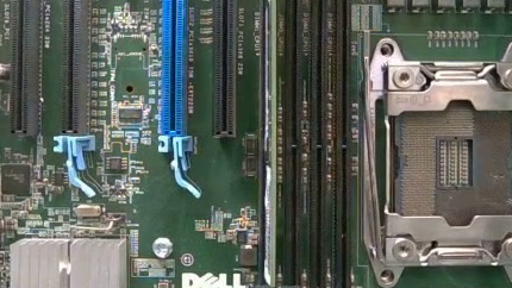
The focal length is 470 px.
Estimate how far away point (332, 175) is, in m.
0.195
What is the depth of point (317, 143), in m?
0.195
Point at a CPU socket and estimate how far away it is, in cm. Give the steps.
Pixel: (453, 135)
Opposite edges: (455, 63), (457, 265)
Size in pixels = √((457 − 455)² + (265 − 63)²) = 202 px
True size ≈ 8.4 cm
Depth = focal length × true size ÷ size in pixels = 470 × 8.4 ÷ 202 = 19.5 cm
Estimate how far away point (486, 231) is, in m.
0.193
